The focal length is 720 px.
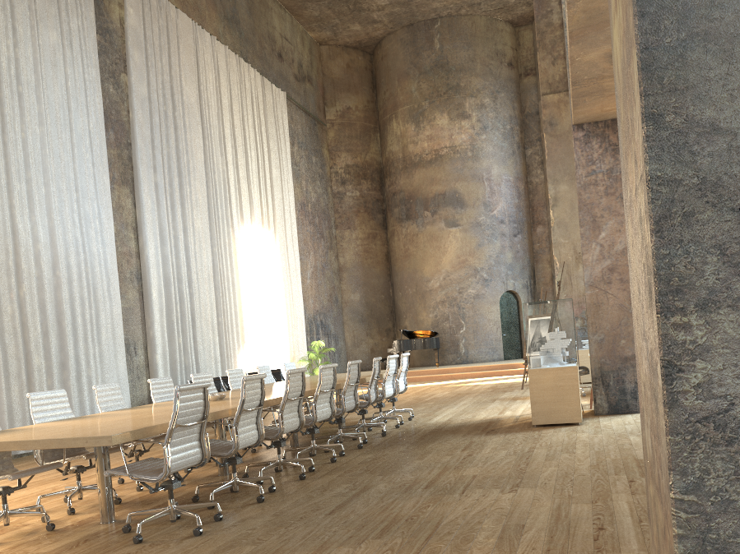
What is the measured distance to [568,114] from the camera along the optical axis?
54.6 ft

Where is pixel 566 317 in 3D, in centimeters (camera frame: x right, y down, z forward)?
(1420, 295, 5202)

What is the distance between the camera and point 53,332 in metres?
11.1

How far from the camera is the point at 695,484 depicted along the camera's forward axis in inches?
81.4

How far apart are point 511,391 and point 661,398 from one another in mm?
12764

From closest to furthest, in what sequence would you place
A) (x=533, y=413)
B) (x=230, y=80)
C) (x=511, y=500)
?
(x=511, y=500) < (x=533, y=413) < (x=230, y=80)

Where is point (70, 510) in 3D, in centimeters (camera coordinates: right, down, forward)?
(-245, 191, 577)

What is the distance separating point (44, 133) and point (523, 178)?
16.8m

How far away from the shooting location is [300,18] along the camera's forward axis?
2370 centimetres

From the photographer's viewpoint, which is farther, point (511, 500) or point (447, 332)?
point (447, 332)

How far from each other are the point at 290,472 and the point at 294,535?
251 centimetres

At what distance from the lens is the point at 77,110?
1243 cm

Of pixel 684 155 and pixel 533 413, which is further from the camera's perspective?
pixel 533 413

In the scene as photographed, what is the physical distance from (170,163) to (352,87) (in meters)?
12.3

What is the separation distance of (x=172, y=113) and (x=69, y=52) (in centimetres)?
313

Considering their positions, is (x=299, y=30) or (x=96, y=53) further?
(x=299, y=30)

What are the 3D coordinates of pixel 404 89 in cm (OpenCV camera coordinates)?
(115, -617, 2483)

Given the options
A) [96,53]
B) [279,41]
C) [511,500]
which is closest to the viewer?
[511,500]

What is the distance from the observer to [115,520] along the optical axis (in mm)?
5401

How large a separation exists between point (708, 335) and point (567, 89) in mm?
15710

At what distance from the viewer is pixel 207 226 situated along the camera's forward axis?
53.1ft

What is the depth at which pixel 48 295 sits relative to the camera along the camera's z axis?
11149 millimetres

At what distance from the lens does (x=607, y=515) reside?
4.32 metres
